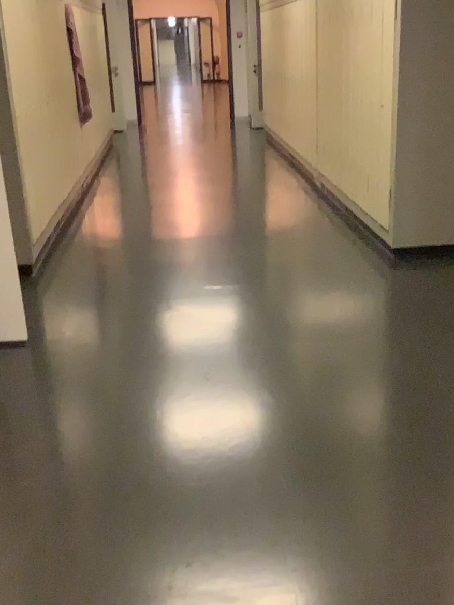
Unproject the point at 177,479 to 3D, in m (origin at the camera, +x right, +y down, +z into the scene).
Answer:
(-0.17, 0.61, 2.80)

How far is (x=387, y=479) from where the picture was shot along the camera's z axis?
2710 mm

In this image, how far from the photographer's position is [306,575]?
2.23m

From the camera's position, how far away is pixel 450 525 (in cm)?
241

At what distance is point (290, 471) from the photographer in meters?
2.81

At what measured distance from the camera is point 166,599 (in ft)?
7.09

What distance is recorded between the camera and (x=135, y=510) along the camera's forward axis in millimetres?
2613

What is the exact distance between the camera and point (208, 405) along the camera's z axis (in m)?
3.37

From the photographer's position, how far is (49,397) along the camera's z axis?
3.51 metres

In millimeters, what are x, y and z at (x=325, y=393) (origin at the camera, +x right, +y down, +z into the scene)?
(413, 384, 3422)

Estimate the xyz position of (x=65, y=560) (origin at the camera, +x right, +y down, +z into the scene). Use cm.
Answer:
(-47, 74, 236)

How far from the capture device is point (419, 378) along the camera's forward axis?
3528mm
